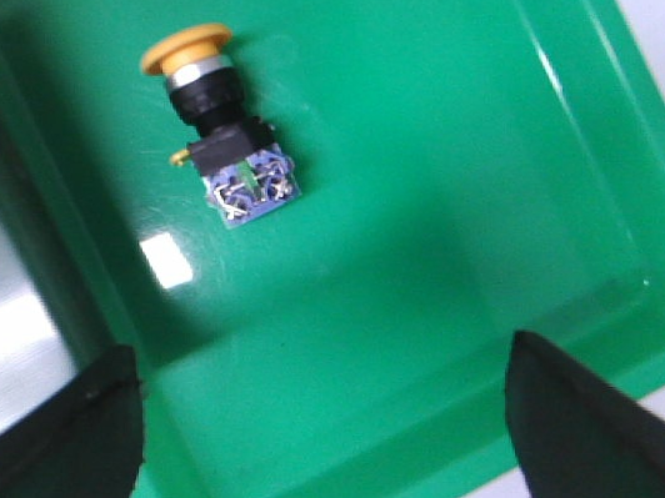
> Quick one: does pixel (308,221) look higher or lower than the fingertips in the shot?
higher
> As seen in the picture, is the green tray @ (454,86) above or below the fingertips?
above
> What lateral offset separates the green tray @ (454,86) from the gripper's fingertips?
right 5.7 centimetres
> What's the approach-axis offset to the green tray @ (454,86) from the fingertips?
18.5 centimetres
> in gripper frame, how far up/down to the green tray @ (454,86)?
up 2.9 centimetres
